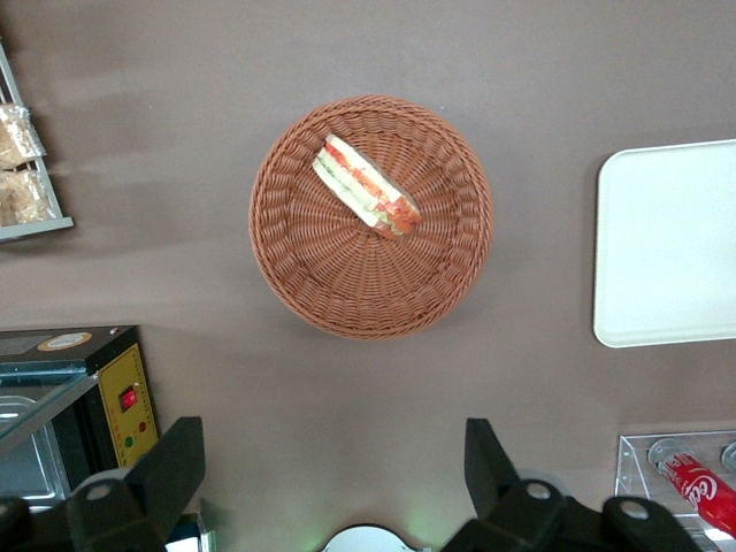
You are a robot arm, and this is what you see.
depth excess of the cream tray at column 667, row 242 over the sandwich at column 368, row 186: 11.7 cm
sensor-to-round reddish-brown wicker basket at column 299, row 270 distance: 59.1 cm
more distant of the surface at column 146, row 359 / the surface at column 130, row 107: the surface at column 146, row 359
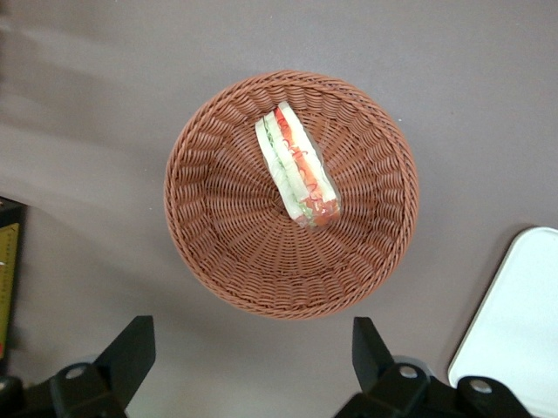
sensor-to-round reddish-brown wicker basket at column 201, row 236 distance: 43.5 cm
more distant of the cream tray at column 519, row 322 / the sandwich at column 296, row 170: the cream tray
